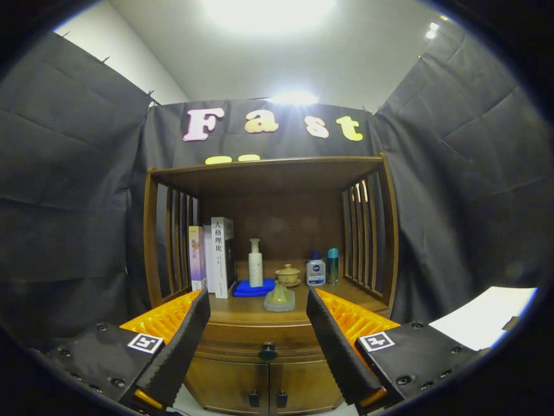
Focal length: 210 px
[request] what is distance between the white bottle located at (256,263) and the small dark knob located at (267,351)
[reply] ~33.0 cm
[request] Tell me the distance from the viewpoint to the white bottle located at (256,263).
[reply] ~61.6 cm
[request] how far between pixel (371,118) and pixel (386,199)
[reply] ~142.1 cm
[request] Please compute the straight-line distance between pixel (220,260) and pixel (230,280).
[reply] ~9.1 cm
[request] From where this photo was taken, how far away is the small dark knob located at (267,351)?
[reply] ~32.0 cm
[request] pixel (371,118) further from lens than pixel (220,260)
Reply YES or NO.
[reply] YES
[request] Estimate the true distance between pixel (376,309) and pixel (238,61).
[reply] ~246.4 cm
